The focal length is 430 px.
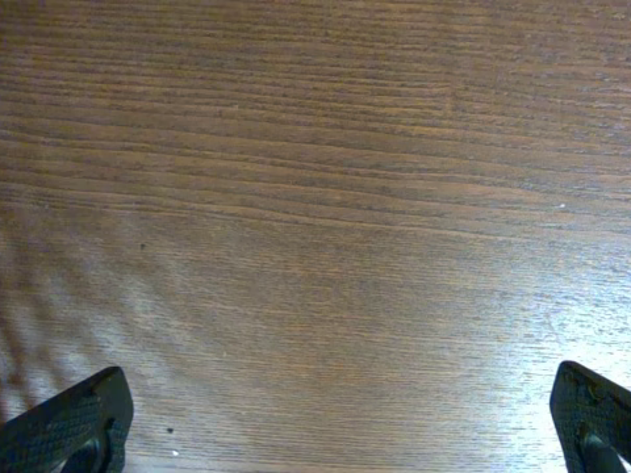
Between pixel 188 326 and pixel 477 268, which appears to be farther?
pixel 188 326

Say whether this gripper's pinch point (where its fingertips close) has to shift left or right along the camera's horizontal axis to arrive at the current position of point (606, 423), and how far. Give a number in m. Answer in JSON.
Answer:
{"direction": "right", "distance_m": 0.046}

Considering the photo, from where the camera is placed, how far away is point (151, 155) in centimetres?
19.1

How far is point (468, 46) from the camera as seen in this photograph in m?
0.16

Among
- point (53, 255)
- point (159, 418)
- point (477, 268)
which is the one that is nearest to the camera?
point (477, 268)

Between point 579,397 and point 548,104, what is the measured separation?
127mm

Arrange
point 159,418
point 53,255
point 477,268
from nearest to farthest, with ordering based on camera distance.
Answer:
point 477,268
point 53,255
point 159,418

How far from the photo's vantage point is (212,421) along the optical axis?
0.23 m

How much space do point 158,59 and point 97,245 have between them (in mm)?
91

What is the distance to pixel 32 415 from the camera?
0.07m

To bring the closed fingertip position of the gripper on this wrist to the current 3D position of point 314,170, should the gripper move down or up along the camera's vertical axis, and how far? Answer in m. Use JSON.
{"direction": "up", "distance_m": 0.063}

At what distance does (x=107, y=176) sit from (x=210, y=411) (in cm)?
13.2

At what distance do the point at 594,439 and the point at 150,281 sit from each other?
0.19 meters

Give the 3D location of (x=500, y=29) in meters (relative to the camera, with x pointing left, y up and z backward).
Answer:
(-0.071, 0.080, -0.159)

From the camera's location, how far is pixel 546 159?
172mm

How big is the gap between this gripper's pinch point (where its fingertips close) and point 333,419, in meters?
0.14

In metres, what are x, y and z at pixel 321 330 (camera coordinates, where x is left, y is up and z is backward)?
(-0.003, -0.046, -0.209)

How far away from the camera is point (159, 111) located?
0.18 metres

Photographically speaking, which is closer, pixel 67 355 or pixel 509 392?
pixel 509 392

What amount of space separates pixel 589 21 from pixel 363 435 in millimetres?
217

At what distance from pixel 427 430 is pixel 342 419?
1.79 inches

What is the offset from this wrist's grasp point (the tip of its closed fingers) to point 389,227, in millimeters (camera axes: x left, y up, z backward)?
(-28, 38, -94)

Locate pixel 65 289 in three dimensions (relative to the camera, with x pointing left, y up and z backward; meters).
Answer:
(0.123, -0.026, -0.218)

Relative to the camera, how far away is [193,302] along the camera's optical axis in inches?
8.36

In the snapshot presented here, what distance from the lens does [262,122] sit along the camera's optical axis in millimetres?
181

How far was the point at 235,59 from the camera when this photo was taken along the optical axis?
0.17m
